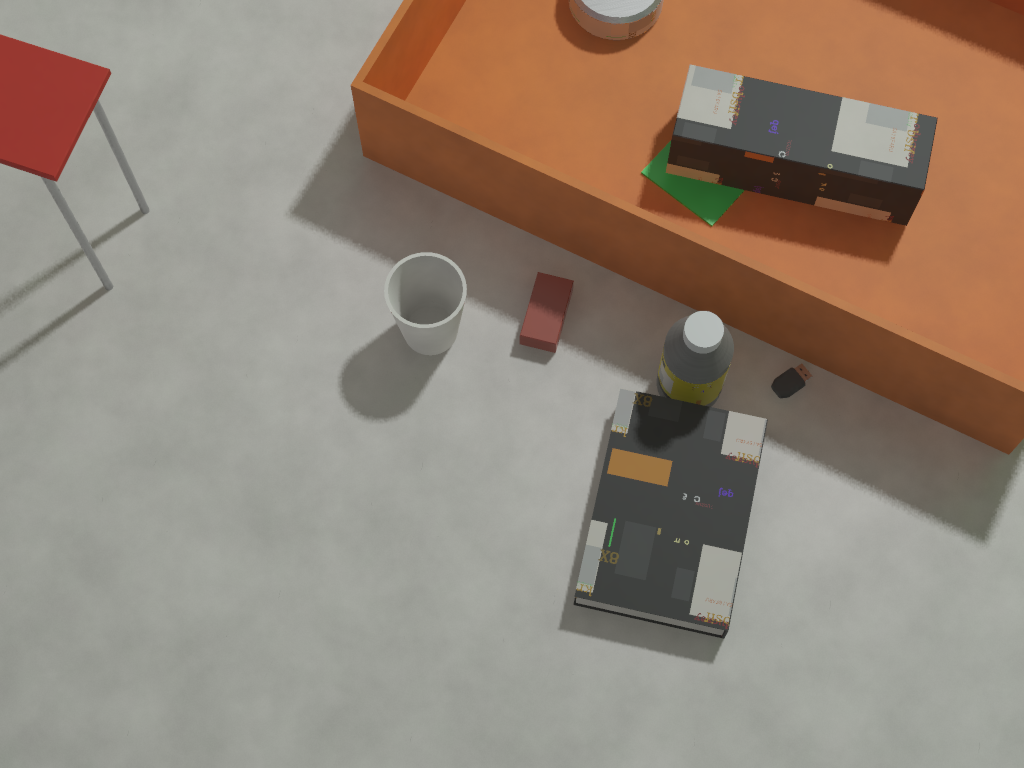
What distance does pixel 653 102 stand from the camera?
147.0 centimetres

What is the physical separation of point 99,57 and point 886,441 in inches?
30.10

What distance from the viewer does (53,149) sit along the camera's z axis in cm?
120.1

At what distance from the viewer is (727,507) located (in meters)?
1.314

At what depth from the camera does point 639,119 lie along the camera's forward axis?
4.803ft

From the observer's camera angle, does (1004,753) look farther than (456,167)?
No

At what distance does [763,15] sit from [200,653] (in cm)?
74.3

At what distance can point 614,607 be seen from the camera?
130.2 centimetres

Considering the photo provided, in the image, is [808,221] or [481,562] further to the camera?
[808,221]

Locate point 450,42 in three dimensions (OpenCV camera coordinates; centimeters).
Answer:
(-5.5, -30.5, 149.2)

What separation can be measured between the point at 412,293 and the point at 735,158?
0.955 ft

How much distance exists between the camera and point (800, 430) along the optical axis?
4.484 ft

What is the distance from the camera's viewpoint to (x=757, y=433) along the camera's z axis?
52.56 inches

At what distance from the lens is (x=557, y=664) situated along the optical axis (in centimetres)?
130.0

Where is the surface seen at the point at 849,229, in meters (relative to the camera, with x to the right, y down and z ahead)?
(0.288, -0.132, 1.426)

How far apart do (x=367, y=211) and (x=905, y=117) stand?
0.459 metres

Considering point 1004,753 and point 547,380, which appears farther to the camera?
point 547,380
